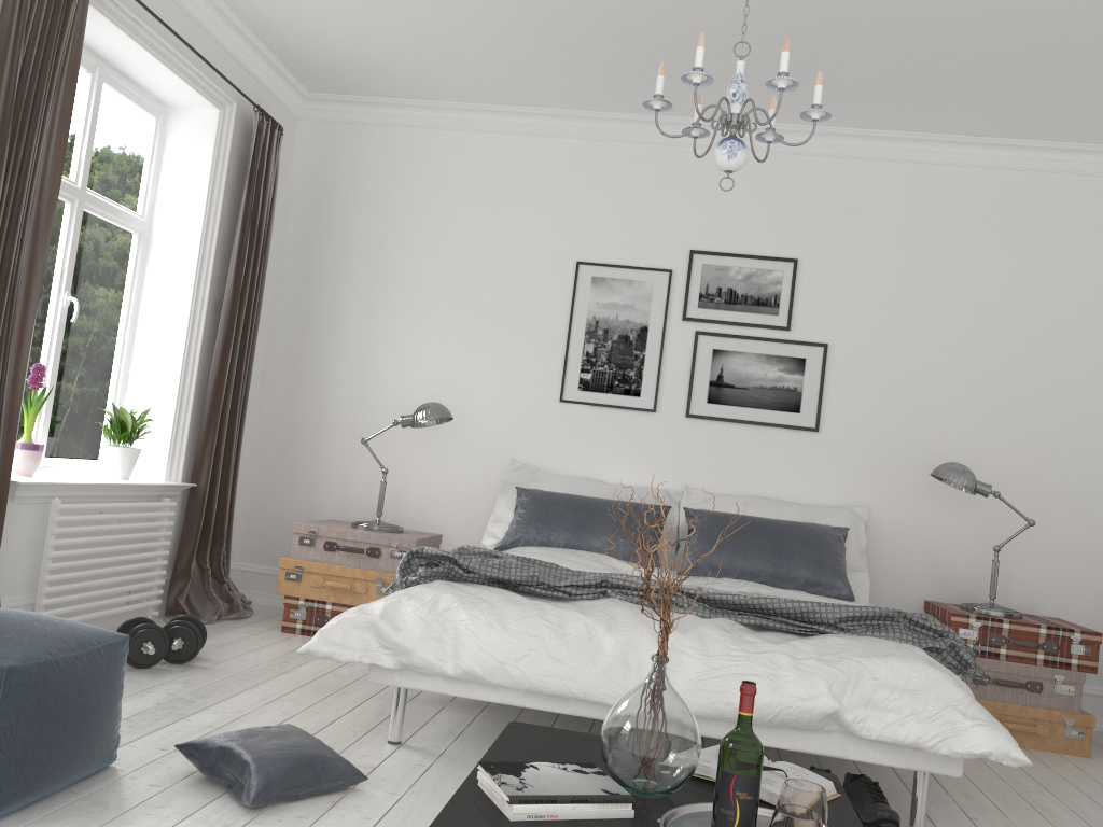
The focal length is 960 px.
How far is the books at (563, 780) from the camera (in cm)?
189.4
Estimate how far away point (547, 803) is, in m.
1.88
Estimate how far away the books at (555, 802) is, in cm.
188.6
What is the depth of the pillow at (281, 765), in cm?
268.0
